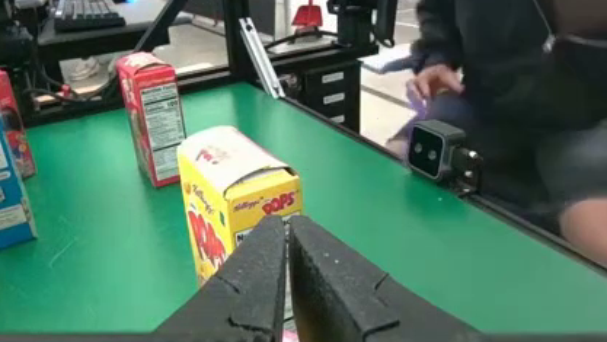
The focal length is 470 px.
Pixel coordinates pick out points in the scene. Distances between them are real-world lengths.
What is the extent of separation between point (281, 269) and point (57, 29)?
44.37 inches

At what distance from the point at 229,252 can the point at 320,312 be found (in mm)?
158

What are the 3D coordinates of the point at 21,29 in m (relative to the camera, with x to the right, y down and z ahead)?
(-0.390, -0.195, 0.599)

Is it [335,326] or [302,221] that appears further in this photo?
[302,221]

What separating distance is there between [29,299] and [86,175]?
0.654 feet

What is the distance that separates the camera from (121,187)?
0.48 m

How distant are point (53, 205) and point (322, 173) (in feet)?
0.90

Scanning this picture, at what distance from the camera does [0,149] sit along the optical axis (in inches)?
13.68

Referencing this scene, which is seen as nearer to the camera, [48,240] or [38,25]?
[48,240]

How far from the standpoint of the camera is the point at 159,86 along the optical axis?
43.1cm

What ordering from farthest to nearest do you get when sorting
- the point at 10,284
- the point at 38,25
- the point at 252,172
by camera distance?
the point at 38,25 → the point at 10,284 → the point at 252,172

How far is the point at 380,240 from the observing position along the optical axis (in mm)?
387

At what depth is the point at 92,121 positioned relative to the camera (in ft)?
2.14

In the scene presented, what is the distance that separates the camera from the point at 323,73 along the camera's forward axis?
2.832 feet

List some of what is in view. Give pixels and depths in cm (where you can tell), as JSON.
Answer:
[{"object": "yellow box", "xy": [237, 195], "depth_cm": 21.4}, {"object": "person", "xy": [561, 47]}]

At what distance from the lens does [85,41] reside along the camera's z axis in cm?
101.3

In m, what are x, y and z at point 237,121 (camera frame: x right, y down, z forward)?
(-0.089, -0.067, 0.628)

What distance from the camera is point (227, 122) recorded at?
624mm
